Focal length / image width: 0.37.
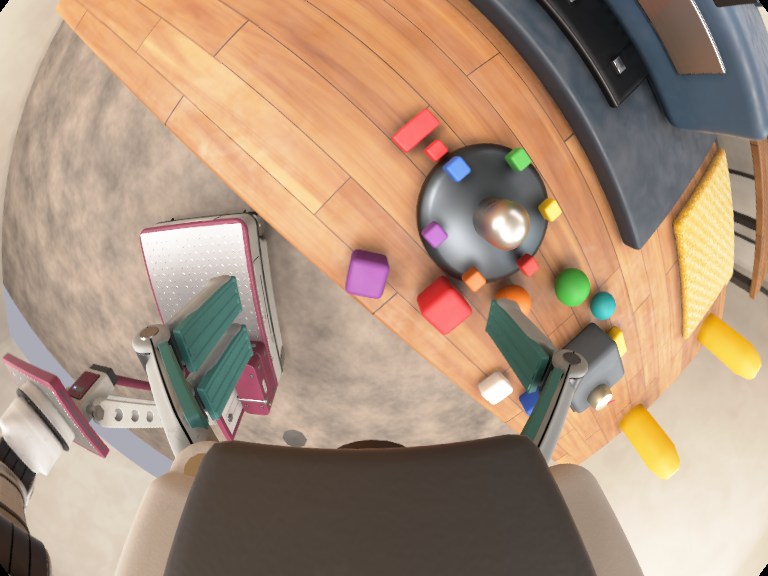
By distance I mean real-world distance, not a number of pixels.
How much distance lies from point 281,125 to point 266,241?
92.0 cm

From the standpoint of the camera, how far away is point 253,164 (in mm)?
326

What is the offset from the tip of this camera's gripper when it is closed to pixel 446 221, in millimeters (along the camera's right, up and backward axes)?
(87, 98, -216)

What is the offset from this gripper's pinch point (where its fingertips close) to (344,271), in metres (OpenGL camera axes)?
(-0.048, 0.037, -0.267)

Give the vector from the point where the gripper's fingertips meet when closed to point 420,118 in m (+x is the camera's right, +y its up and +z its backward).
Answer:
(0.052, 0.218, -0.168)

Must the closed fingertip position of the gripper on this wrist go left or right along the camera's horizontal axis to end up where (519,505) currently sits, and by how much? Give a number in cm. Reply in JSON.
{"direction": "right", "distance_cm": 1.8}

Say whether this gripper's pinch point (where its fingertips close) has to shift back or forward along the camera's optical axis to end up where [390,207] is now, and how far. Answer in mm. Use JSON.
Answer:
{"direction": "forward", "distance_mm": 233}

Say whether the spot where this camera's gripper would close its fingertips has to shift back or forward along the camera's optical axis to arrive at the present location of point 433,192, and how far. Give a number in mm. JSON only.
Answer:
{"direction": "forward", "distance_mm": 202}

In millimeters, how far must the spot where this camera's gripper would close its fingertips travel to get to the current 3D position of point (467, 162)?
273

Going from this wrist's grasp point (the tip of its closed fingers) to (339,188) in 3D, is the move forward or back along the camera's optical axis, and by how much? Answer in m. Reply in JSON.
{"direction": "forward", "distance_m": 0.218}

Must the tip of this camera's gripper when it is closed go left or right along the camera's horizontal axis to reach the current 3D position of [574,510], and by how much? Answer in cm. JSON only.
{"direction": "right", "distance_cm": 3.7}

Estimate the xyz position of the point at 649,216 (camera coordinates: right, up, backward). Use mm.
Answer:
(462, 124, -331)

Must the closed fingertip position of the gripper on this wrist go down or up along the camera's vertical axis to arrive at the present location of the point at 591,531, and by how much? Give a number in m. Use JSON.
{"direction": "down", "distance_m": 0.022}

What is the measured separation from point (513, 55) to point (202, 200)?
124.8 centimetres

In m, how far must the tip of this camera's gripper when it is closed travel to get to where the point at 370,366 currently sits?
1.391

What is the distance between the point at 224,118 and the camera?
29.3 cm

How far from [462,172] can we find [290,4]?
0.334 m

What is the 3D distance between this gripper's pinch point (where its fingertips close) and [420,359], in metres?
1.394

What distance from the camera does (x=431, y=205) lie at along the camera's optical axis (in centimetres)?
33.9

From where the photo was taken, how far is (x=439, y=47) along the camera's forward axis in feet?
0.895
